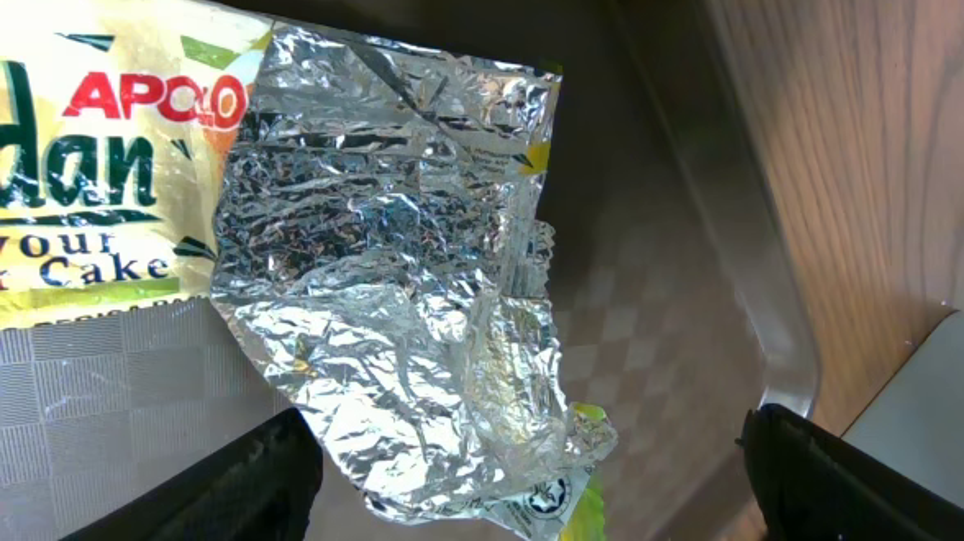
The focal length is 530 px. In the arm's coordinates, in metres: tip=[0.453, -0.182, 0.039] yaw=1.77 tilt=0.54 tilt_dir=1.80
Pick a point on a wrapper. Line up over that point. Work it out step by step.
Wrapper: pixel (381, 300)
Spot straight below the gripper: (523, 435)
Gap right in the picture ≈ -0.018 m
Gap up in the picture ≈ 0.023 m
Picture right, in the arm's axes = (cos(yaw), sin(yaw)) = (cos(1.77), sin(1.77)) = (-0.198, 0.980)
Picture up, in the arm's axes = (-sin(yaw), cos(yaw)) = (-0.980, -0.198)
Move = gap right · picture right + gap up · picture up = -0.018 · (-0.198, 0.980) + 0.023 · (-0.980, -0.198) = (-0.019, -0.022) m
New position = tip + move = (0.453, -0.182) + (-0.019, -0.022) = (0.434, -0.204) m
Length of the move = √((-0.019)² + (-0.022)²) = 0.029 m
Lined up to begin with (within 0.02 m)? 0.029 ≥ 0.02, so no
